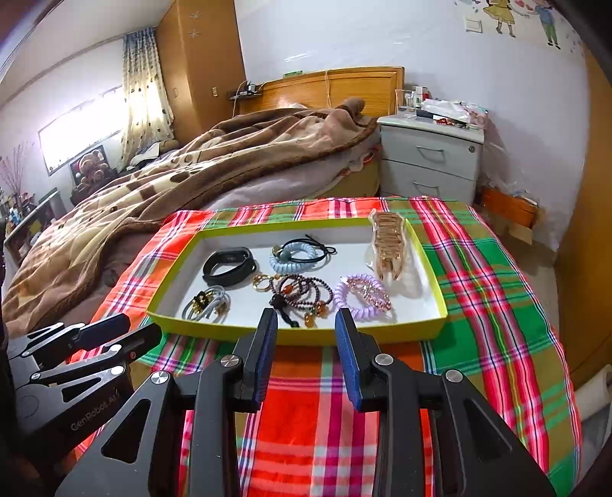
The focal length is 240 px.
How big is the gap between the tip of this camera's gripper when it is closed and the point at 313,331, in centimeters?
4.6

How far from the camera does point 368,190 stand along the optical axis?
34.97 inches

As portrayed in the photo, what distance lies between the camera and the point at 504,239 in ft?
2.582

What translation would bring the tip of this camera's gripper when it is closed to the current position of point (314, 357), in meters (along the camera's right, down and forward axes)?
(0.007, 0.047, 0.054)

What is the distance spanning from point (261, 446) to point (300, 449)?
2.9 centimetres

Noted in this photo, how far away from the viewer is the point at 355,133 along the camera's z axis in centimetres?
76.5

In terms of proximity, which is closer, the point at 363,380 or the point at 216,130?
the point at 363,380

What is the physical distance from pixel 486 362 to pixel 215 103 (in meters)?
2.229

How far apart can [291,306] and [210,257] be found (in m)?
0.132

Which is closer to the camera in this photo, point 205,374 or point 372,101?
point 205,374

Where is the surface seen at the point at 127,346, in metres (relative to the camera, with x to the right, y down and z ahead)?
(-0.113, 0.058, 0.111)

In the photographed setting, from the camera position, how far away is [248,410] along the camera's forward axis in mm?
64

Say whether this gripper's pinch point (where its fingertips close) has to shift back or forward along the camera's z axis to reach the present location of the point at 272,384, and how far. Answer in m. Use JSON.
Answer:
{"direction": "forward", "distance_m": 0.037}

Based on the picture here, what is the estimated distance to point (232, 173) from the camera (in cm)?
58.5

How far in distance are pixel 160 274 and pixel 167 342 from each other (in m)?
0.129

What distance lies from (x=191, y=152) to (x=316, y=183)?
751 millimetres

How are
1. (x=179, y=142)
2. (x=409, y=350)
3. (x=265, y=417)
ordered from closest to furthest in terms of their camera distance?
(x=265, y=417), (x=409, y=350), (x=179, y=142)

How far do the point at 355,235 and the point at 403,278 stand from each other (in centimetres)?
8.4

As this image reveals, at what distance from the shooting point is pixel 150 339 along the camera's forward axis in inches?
5.36

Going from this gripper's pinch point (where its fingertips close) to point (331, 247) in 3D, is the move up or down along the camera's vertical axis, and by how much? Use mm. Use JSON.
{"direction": "up", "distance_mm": 48}

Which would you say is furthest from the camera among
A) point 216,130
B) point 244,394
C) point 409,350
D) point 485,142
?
point 216,130

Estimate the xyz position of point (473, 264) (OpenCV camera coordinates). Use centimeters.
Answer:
(20.5, 1.0, 23.1)

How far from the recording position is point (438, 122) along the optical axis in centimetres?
66.6

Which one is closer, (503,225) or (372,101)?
(503,225)

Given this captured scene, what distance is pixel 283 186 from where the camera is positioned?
23.98 inches

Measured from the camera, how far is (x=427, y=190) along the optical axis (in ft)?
2.537

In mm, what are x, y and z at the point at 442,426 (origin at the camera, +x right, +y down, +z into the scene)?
(45, 55, 52)
